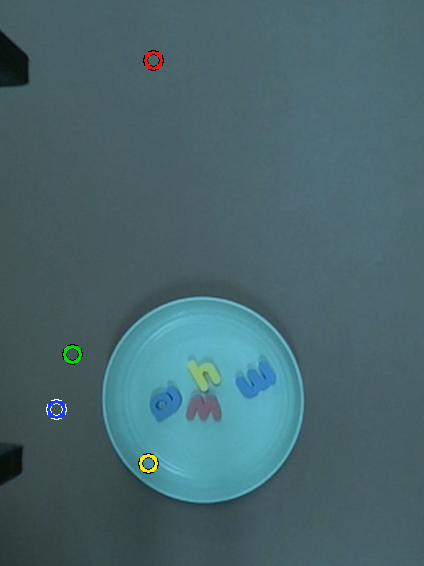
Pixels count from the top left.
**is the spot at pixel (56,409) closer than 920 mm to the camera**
yes

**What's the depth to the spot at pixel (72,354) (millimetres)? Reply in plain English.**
The camera is 635 mm from the spot at pixel (72,354).

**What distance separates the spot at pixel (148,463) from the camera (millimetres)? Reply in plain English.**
Roughly 600 mm from the viewpoint.

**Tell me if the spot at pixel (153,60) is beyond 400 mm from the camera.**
yes

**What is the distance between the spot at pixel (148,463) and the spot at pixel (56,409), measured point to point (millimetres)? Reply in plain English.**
Around 115 mm.

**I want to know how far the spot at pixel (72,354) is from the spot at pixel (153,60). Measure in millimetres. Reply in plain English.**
Somewhere around 326 mm.

